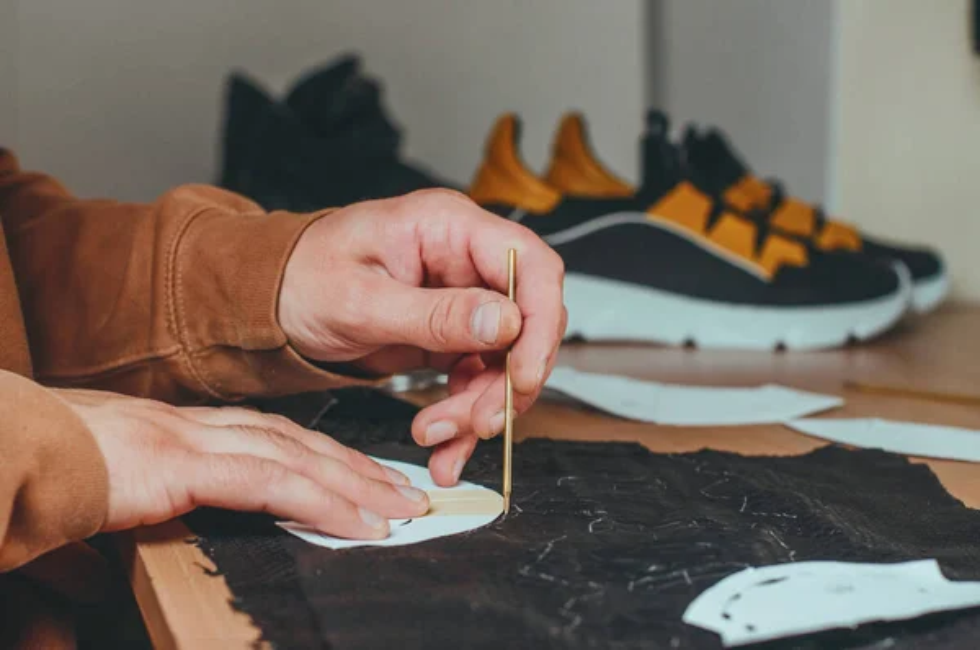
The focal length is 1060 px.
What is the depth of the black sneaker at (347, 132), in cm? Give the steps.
Edge pixels: (228, 79), (448, 185)
Actual size across the view: about 36.0 cm
Size in the image = sqrt((448 - 228)^2 + (185 - 79)^2) = 244 px
Depth = focal length * actual size / size in the image = 1060 * 36.0 / 244 = 156.4 cm
